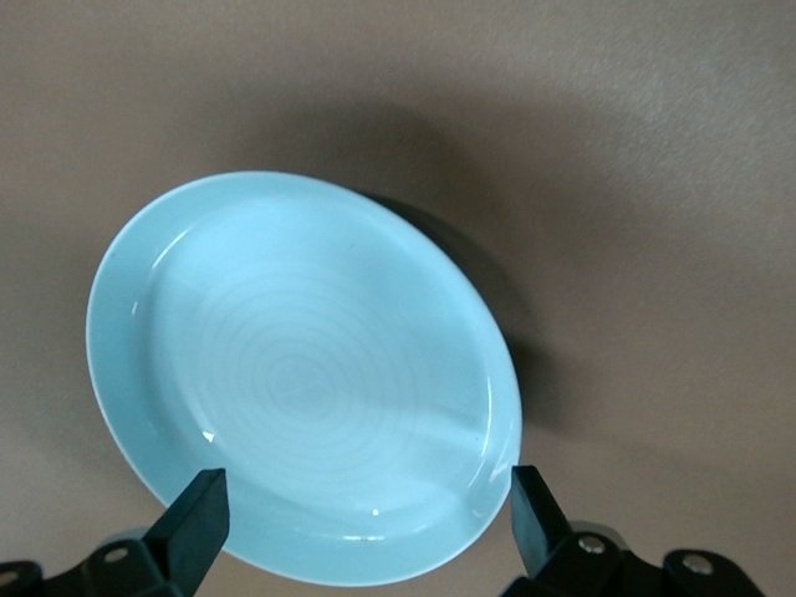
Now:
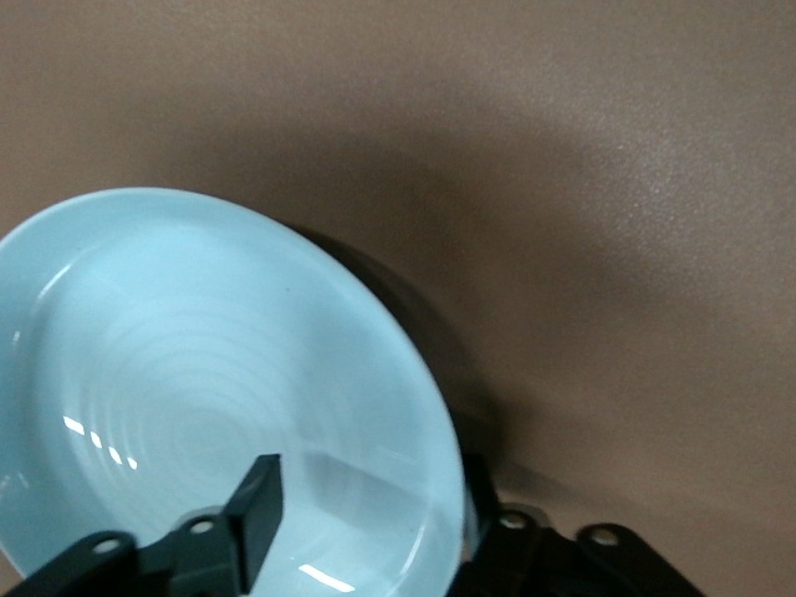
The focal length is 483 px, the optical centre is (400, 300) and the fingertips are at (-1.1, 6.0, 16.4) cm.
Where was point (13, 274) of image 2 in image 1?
[128, 257]
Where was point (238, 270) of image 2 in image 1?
[310, 233]
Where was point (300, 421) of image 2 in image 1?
[375, 358]
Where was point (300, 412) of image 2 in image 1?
[374, 350]
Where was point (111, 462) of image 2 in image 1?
[219, 407]
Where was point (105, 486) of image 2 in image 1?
[215, 428]
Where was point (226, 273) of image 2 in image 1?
[301, 237]
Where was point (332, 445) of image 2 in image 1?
[404, 379]
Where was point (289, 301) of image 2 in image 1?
[354, 256]
